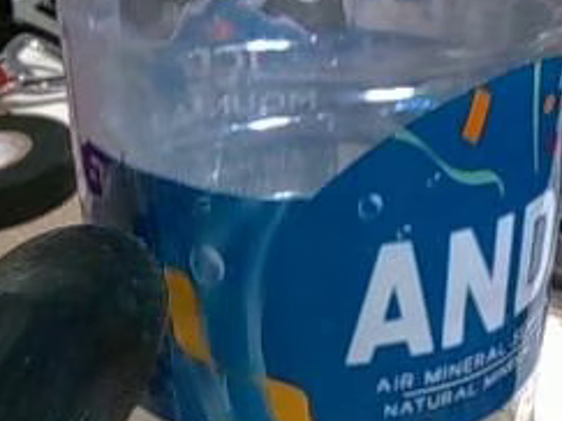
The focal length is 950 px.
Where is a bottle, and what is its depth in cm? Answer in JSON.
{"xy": [324, 163], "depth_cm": 9.8}
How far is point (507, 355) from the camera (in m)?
0.120
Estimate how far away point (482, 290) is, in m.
0.110
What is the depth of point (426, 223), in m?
0.102
